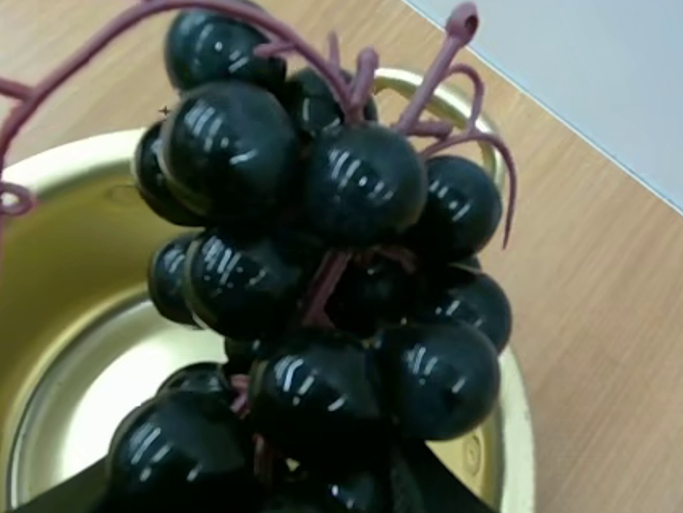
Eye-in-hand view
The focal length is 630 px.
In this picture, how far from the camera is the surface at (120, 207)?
17.6 centimeters
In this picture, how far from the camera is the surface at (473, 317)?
11.2 centimeters
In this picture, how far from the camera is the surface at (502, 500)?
14.0 centimeters
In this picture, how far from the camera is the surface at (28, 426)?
19.3 centimeters
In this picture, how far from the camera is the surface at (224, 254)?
10.1 centimeters
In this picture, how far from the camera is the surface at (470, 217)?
11.2 centimeters
